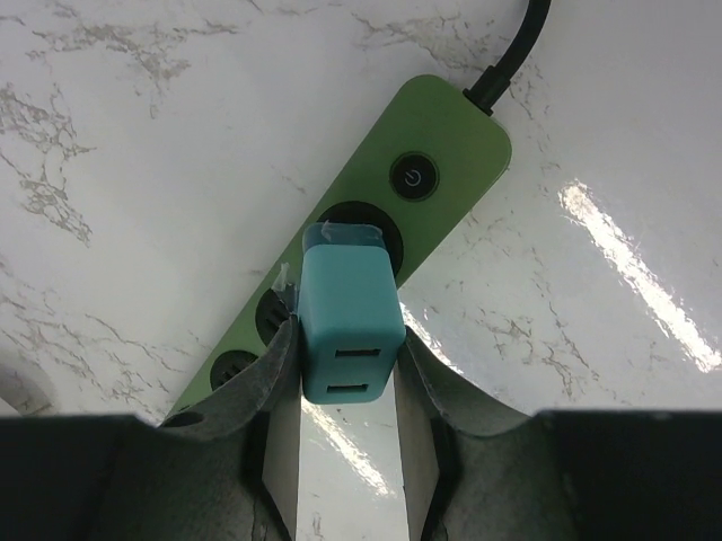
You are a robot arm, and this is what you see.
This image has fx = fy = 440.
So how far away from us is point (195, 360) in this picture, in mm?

Approx. 250 millimetres

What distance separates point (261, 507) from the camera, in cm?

Approx. 7.7 centimetres

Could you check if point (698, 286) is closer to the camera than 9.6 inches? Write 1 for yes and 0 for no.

1

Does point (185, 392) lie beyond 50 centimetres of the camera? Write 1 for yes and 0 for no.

0

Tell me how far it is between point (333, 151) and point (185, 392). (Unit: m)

Approx. 0.154 metres

